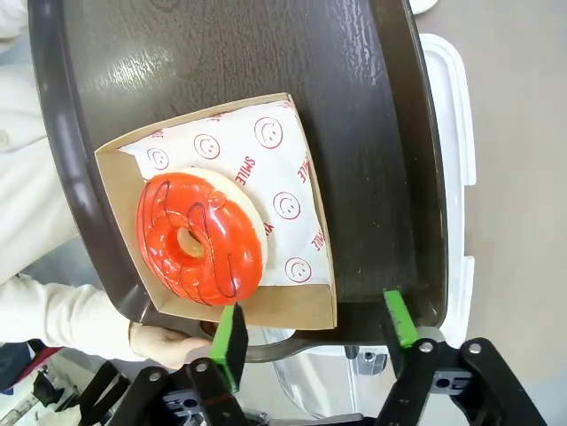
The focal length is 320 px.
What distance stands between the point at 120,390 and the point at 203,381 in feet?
12.841

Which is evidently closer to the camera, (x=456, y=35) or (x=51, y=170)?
(x=456, y=35)

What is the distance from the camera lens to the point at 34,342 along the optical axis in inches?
84.43

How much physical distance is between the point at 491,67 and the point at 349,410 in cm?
68.3

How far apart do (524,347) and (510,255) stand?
203 millimetres

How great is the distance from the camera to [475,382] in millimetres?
79

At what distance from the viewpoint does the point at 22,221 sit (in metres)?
0.385

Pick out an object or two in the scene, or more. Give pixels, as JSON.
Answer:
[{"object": "tray", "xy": [371, 134]}, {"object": "red donut", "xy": [200, 236]}]

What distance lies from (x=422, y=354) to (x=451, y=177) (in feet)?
1.061

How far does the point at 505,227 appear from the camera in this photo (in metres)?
0.360

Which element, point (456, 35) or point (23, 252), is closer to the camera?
point (456, 35)

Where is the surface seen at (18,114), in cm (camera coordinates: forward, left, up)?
(35.4, 40.5, 15.7)

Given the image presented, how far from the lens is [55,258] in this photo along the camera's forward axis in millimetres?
2666

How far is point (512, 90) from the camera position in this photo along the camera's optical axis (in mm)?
295

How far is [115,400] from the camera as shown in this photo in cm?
283.8

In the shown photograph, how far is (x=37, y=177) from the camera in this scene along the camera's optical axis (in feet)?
1.294

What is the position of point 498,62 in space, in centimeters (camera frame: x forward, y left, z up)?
(28.8, -25.7, 18.4)

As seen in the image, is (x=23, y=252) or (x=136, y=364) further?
(x=136, y=364)
